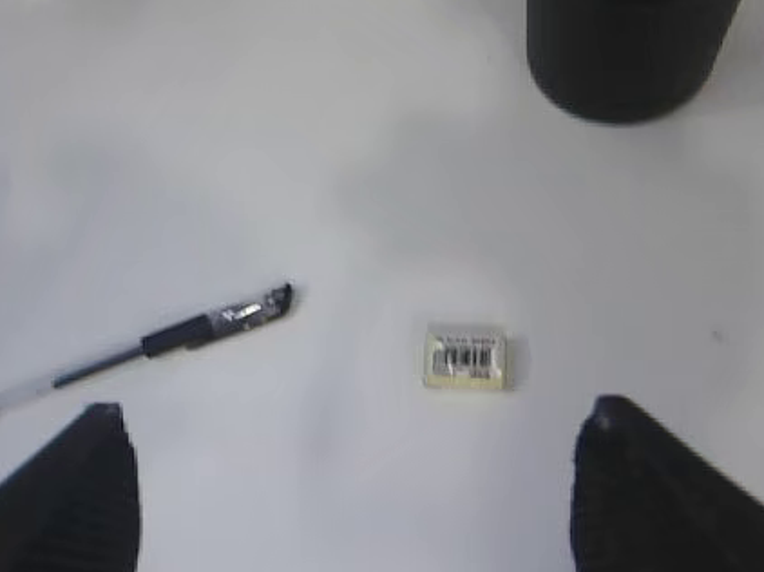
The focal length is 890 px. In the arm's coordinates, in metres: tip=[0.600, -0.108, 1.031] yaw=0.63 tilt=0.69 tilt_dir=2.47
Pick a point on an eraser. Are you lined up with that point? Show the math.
Eraser: at (464, 357)
Spot straight below the gripper: (469, 438)
Error right in the picture: about 0.000 m
Error up in the picture: about 0.032 m
Picture right, in the arm's axes = (cos(yaw), sin(yaw)) = (cos(0.63), sin(0.63)) = (0.808, 0.589)
Picture up, in the arm's axes = (-sin(yaw), cos(yaw)) = (-0.589, 0.808)
Move = error right * picture right + error up * picture up = 0.000 * (0.808, 0.589) + 0.032 * (-0.589, 0.808) = (-0.019, 0.026) m
Target = tip + move = (0.600, -0.108) + (-0.019, 0.026) = (0.581, -0.082) m
Distance to move = sqrt((-0.019)^2 + 0.026^2) = 0.032 m
Lined up (within 0.02 m)? 0.032 >= 0.02, so no
